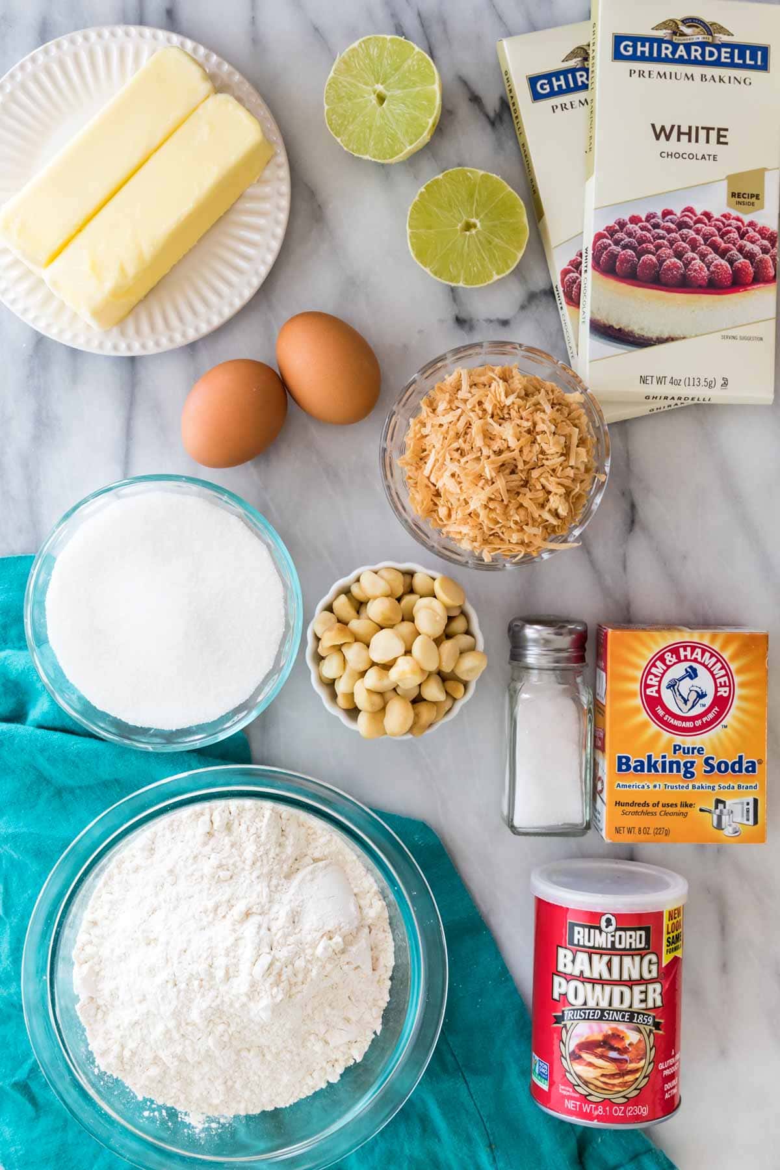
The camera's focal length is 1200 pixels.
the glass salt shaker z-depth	553 mm
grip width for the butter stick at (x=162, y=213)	40 mm
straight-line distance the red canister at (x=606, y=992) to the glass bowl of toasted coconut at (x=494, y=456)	238 mm
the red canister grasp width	65 mm
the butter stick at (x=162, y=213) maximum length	118 mm
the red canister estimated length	117 mm
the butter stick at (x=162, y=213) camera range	536 mm
